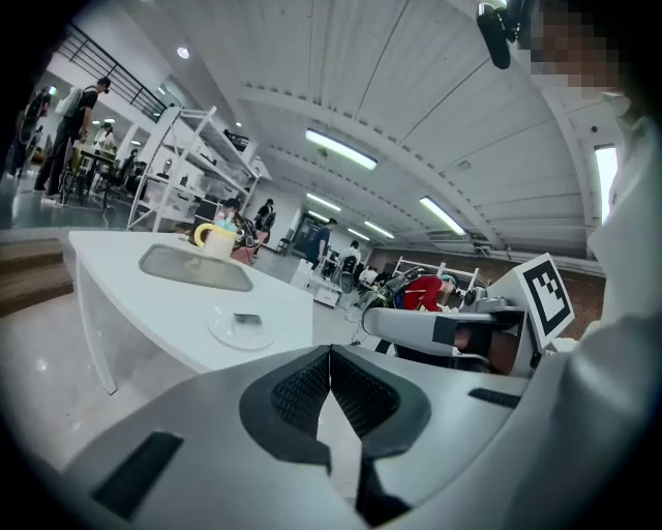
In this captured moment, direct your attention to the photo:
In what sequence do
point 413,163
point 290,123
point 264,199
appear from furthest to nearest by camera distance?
point 264,199
point 290,123
point 413,163

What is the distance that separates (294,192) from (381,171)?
3.090 m

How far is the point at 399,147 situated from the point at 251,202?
4599mm

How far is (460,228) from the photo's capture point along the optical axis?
8.134 ft

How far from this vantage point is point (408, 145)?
180.2 cm

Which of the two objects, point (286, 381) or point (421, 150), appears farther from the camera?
point (421, 150)

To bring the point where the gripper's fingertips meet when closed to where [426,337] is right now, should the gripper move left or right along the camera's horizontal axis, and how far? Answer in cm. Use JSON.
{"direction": "right", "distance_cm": 6.3}

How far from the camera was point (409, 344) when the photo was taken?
0.106m

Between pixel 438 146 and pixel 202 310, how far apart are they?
273.4 cm

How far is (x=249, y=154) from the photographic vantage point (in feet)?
9.726

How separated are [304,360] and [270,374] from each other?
0.023 meters

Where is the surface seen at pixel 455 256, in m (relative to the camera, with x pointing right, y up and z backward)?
(3.549, 0.299, -3.706)

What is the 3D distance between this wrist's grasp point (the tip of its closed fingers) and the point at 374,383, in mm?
49

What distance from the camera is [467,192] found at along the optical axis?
195.9cm

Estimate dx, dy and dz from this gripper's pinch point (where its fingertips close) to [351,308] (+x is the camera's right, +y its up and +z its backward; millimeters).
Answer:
(510, -957, -3536)

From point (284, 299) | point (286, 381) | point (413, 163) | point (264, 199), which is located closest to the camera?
point (286, 381)

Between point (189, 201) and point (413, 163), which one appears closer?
point (189, 201)

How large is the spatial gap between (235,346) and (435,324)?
0.311 metres

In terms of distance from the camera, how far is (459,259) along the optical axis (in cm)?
355.9

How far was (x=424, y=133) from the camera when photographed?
1.449 m

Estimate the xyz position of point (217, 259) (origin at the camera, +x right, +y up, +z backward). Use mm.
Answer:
(-493, 33, -606)

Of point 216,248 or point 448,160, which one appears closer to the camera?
point 216,248

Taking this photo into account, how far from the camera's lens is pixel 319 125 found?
2127 millimetres

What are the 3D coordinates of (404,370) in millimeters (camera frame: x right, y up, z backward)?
(36, -49, -62)

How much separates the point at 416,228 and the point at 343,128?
3587 millimetres

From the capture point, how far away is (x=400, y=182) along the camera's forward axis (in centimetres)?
277.7

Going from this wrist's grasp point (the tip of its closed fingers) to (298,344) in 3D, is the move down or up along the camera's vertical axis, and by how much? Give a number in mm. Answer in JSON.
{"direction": "down", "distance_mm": 137}
